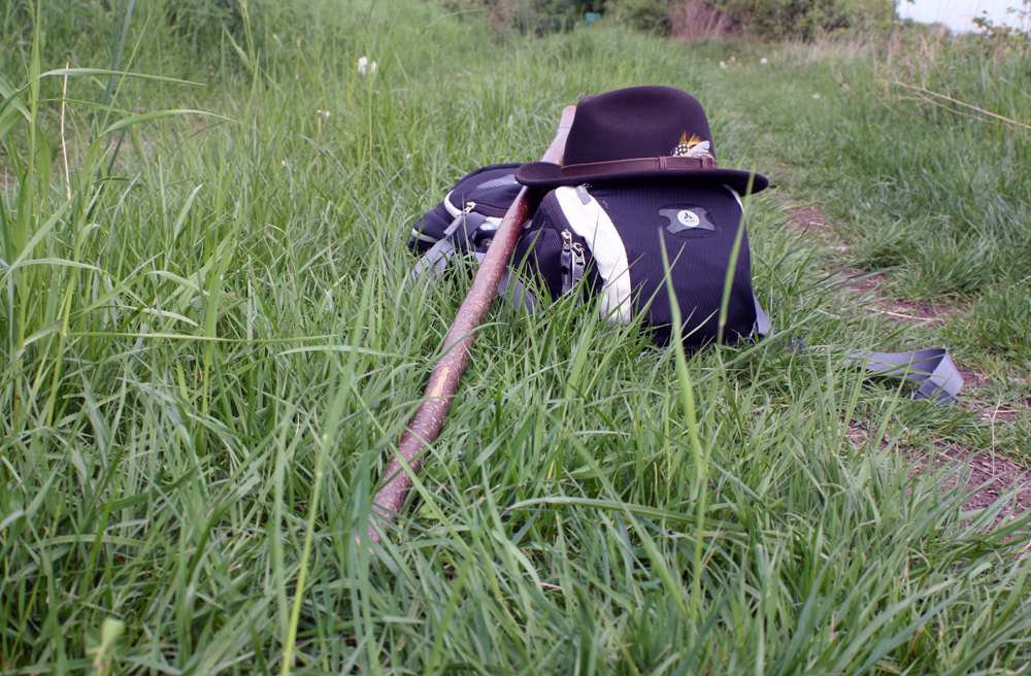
<question>Report the longest visible dimension of the hat brim. Round it. Write numbers in words.</question>
<answer>Thirty-four centimetres</answer>
<question>At what distance from the camera does the brown leather hat band appear? Round it. Write numbers in words.</question>
<answer>Ninety centimetres</answer>
<question>What is the length of the brown leather hat band at its widest or tallest, whichever is longer? Round it. Write numbers in words.</question>
<answer>Twenty-two centimetres</answer>
